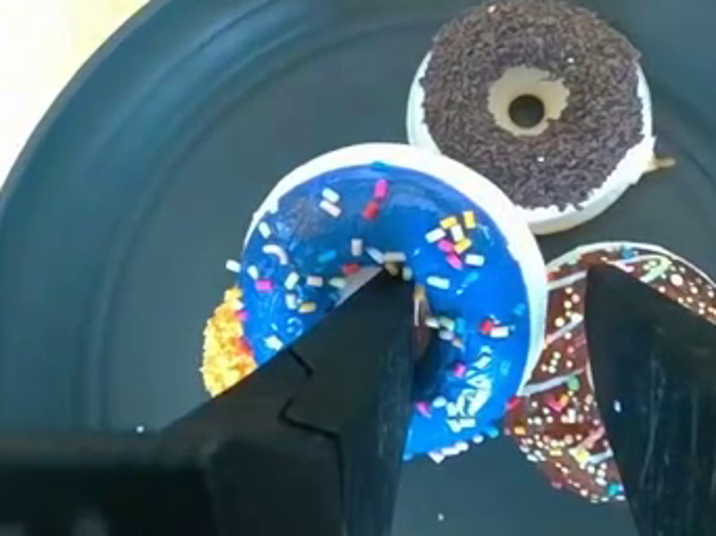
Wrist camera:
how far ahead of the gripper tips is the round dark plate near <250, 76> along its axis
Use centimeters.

5.5 centimeters.

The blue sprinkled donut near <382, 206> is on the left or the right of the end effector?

Left.

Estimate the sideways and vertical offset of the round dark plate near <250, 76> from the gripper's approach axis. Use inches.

Left by 2.1 inches; up by 1.0 inches.

